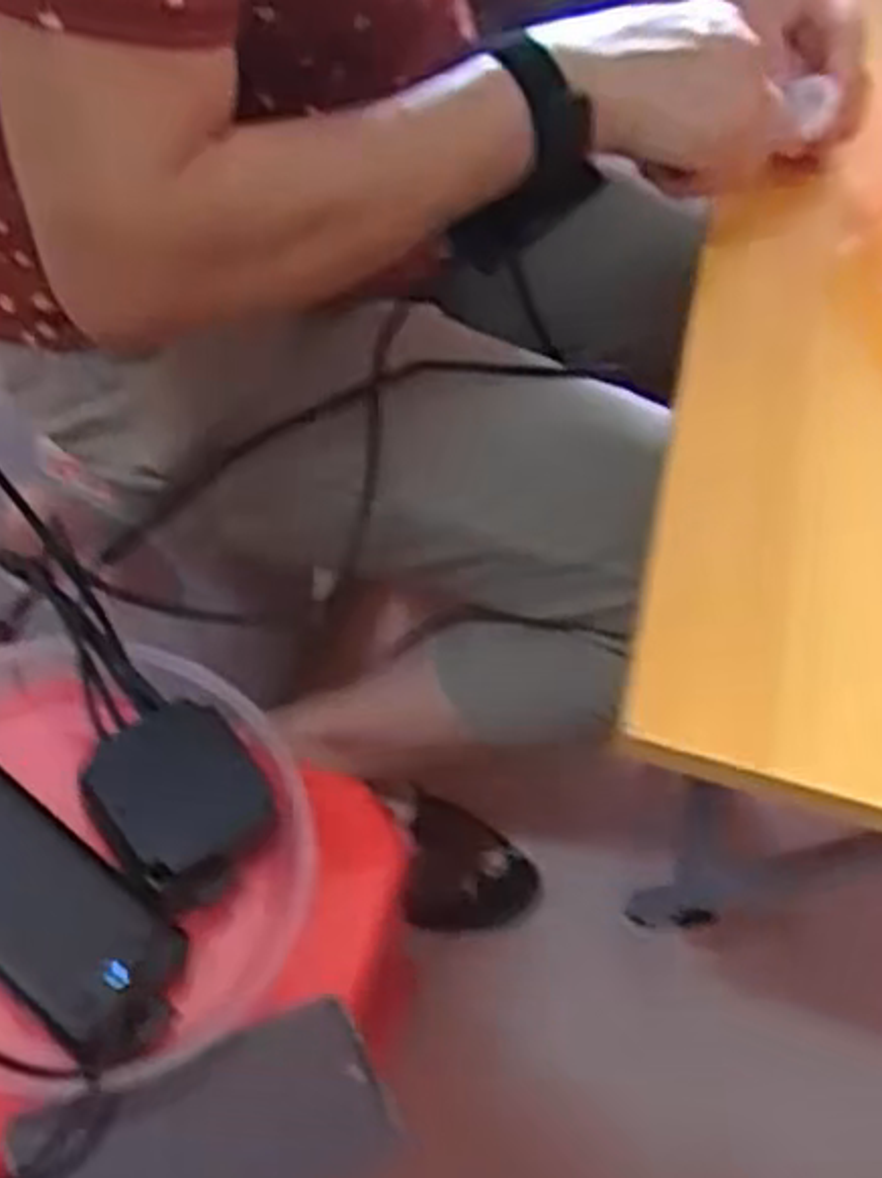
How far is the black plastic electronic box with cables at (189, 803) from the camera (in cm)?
63.0
